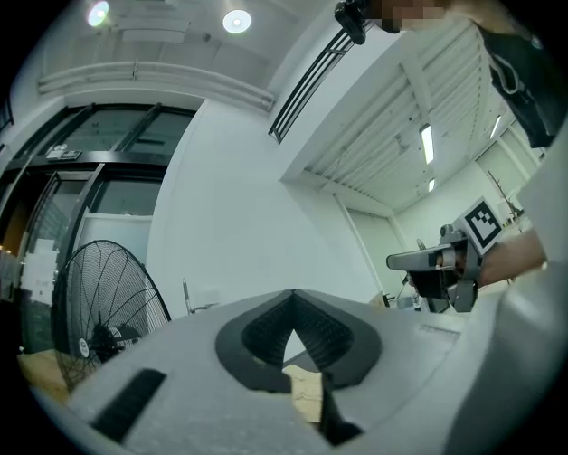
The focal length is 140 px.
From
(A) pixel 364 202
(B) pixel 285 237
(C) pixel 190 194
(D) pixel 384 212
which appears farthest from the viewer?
(D) pixel 384 212

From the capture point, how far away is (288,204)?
1.454 meters

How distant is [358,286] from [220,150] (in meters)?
2.213

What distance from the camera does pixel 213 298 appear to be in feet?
2.278

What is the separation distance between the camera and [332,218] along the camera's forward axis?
180.7 centimetres

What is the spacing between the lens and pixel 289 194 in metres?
1.551

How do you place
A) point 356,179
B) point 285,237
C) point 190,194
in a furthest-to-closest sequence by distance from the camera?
point 356,179 > point 285,237 > point 190,194

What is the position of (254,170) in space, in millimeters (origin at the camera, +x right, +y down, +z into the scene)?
(-331, -637, 1444)

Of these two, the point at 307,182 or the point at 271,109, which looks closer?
the point at 307,182

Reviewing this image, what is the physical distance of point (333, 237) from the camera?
1595mm

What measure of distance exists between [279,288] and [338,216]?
56.47 inches

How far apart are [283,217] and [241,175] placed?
0.612m

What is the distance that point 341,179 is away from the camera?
225.1 cm

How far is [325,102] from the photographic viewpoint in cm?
98.7

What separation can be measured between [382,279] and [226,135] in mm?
3484

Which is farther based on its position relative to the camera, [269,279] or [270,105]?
[270,105]

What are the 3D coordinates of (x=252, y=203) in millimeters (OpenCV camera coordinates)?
(-281, -220, 1203)

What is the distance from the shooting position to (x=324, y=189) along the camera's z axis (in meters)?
2.083

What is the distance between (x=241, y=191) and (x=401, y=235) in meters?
5.332

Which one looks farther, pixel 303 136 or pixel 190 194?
pixel 303 136

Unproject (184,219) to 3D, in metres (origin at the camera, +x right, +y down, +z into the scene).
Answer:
(-0.676, -0.054, 0.820)

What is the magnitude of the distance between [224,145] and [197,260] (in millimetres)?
1360

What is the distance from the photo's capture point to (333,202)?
209.1 centimetres
